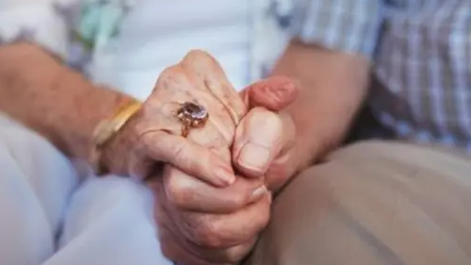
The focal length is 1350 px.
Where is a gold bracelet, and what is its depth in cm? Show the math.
Pixel: (110, 132)
Edge pixels: (90, 162), (133, 101)
Apparent span = √((133 - 90)² + (162 - 101)²) = 75 px
Physical span ≈ 5.8 cm
Distance = focal length · physical span / apparent span = 1350 · 5.8 / 75 = 104.4 cm
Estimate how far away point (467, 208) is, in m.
0.905
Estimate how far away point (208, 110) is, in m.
0.970
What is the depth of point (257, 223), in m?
0.949
